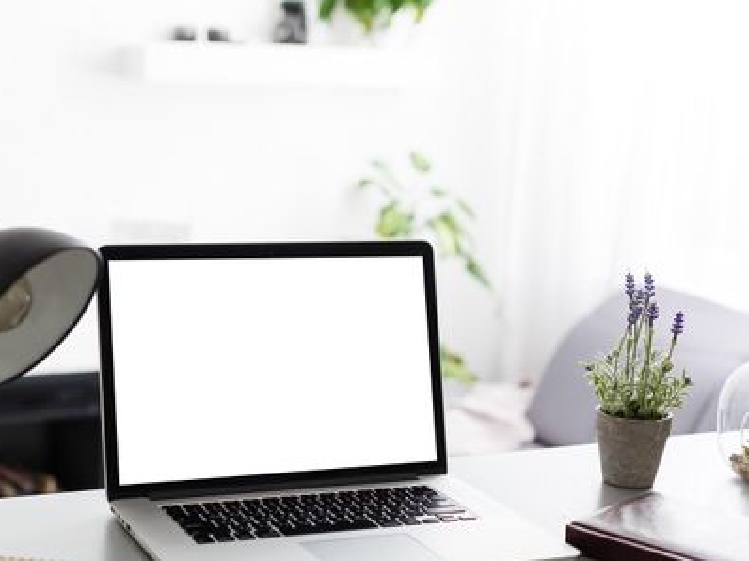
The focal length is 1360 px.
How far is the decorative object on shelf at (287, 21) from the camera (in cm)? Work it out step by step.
Endpoints: (290, 0), (290, 44)
Real span ≈ 11.3 cm
Apparent span = 44 − 0 = 44 px
Distance = focal length × real span / apparent span = 1360 × 11.3 / 44 = 349.3 cm
